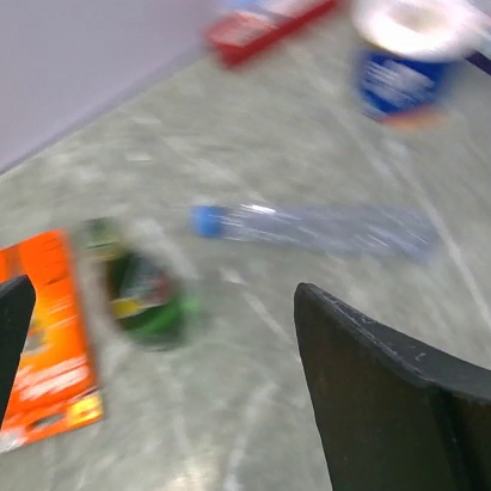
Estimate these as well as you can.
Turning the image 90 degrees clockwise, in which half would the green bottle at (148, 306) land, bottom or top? Top
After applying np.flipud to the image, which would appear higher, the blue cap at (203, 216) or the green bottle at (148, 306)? The green bottle
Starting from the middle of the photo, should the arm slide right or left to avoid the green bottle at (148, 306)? Right
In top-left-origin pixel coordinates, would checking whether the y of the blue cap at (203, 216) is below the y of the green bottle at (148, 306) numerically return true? Yes
